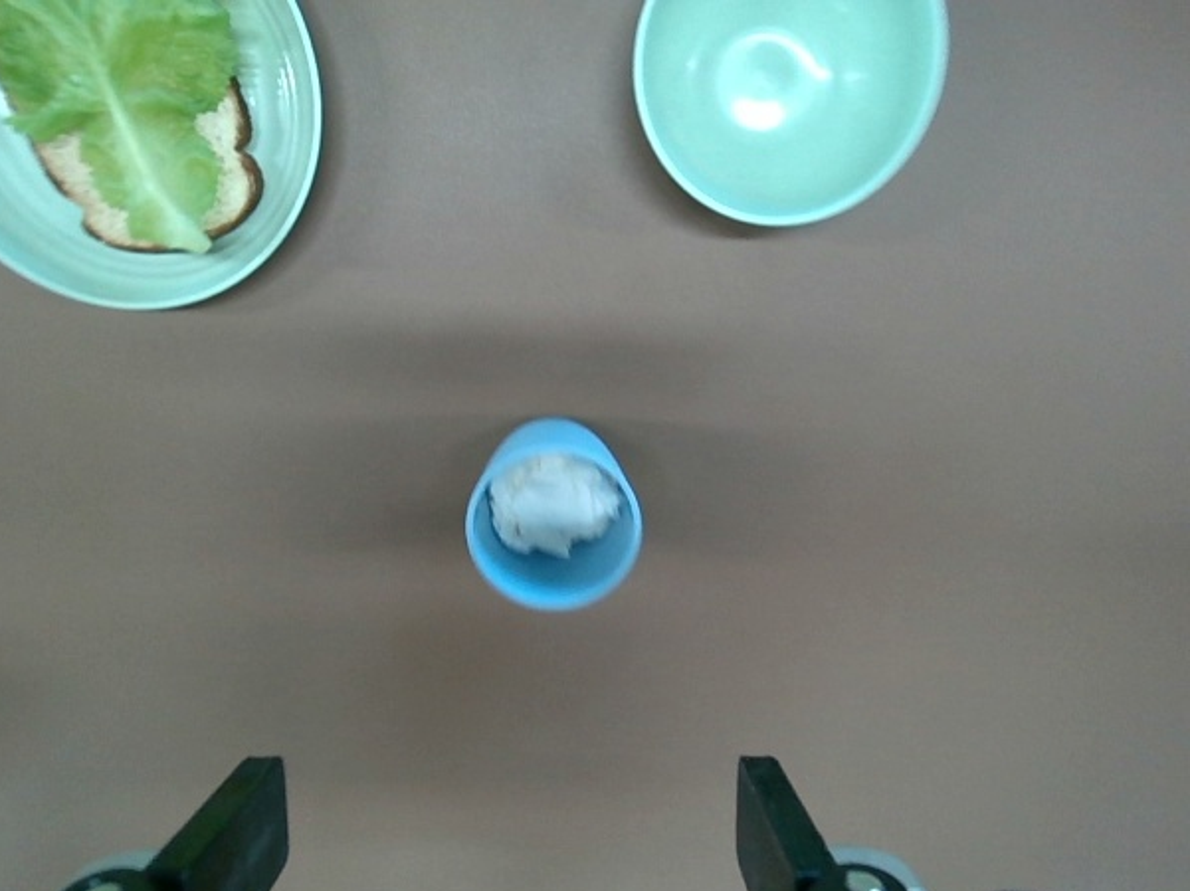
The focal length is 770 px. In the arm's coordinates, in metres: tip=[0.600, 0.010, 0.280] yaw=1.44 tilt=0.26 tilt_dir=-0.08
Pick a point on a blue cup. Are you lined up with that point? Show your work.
Blue cup: at (545, 583)
Going straight down, the gripper lands at: (532, 458)
Error right in the picture: about 0.005 m
Error up in the picture: about -0.059 m
Picture right, in the arm's axes = (cos(yaw), sin(yaw)) = (cos(1.44), sin(1.44)) = (0.130, 0.991)
Picture up, in the arm's axes = (-sin(yaw), cos(yaw)) = (-0.991, 0.130)
Move = error right * picture right + error up * picture up = 0.005 * (0.130, 0.991) + (-0.059) * (-0.991, 0.130) = (0.059, -0.003) m
Target = tip + move = (0.600, 0.010) + (0.059, -0.003) = (0.659, 0.007) m
Distance to move = sqrt(0.059^2 + (-0.003)^2) = 0.059 m
Lined up (within 0.02 m)? 0.059 >= 0.02, so no
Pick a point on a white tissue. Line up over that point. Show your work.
White tissue: at (553, 503)
Going straight down, the gripper lands at: (532, 458)
Error right in the picture: about 0.009 m
Error up in the picture: about -0.026 m
Picture right, in the arm's axes = (cos(yaw), sin(yaw)) = (cos(1.44), sin(1.44)) = (0.130, 0.991)
Picture up, in the arm's axes = (-sin(yaw), cos(yaw)) = (-0.991, 0.130)
Move = error right * picture right + error up * picture up = 0.009 * (0.130, 0.991) + (-0.026) * (-0.991, 0.130) = (0.027, 0.006) m
Target = tip + move = (0.600, 0.010) + (0.027, 0.006) = (0.627, 0.016) m
Distance to move = sqrt(0.027^2 + 0.006^2) = 0.028 m
Lined up to begin with (within 0.02 m)? 0.028 >= 0.02, so no
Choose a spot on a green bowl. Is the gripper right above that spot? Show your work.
Green bowl: at (783, 107)
Going straight down, the gripper lands at: (532, 458)
Error right in the picture: about 0.127 m
Error up in the picture: about 0.158 m
Picture right, in the arm's axes = (cos(yaw), sin(yaw)) = (cos(1.44), sin(1.44)) = (0.130, 0.991)
Picture up, in the arm's axes = (-sin(yaw), cos(yaw)) = (-0.991, 0.130)
Move = error right * picture right + error up * picture up = 0.127 * (0.130, 0.991) + 0.158 * (-0.991, 0.130) = (-0.140, 0.146) m
Target = tip + move = (0.600, 0.010) + (-0.140, 0.146) = (0.460, 0.156) m
Distance to move = sqrt((-0.140)^2 + 0.146^2) = 0.202 m
Lined up (within 0.02 m)? 0.202 >= 0.02, so no
